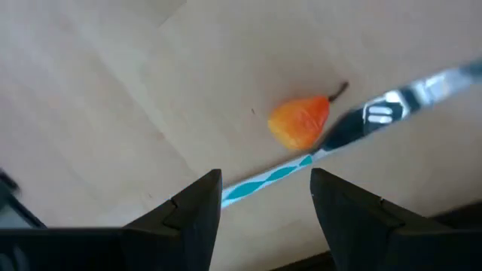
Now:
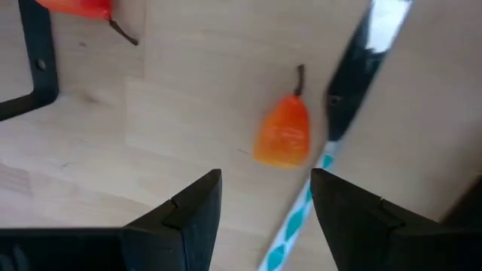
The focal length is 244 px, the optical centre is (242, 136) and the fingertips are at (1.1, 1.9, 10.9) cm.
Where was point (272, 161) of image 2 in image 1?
[284, 134]
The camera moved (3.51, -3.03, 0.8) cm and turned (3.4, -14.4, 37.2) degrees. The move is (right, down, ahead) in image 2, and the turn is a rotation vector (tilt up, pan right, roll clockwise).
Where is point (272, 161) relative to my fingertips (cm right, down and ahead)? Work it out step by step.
Same point in image 1: (284, 134)
Lens distortion: small
Corrected for the turn = (284, 134) rotated by (-3.4, 14.4, -37.2) degrees = (341, 101)
Disparity in x = 341 − 272 = 69 px
Pixels from centre = 341 − 242 = 99 px
Depth = (focal length × move right − pixels from centre × move ahead) ÷ disparity = (244 × 3.51 − 99 × 0.8) ÷ 69 = (856.44 − 79.2) ÷ 69 = 777.24 ÷ 69 = 11.3 cm
Right of the camera = (x − centre x) × depth ÷ focal length = (272 − 242) × 11.3 ÷ 244 = 1.4 cm
Down from the camera = (y − centre y) × depth ÷ focal length = (161 − 136) × 11.3 ÷ 244 = 1.2 cm
Offset = (right, down, depth) − fingertips = (1.4, 1.2, 11.3) − (1.1, 1.9, 10.9) = (0.3, -0.7, 0.4) cm
Between the fingers? maybe
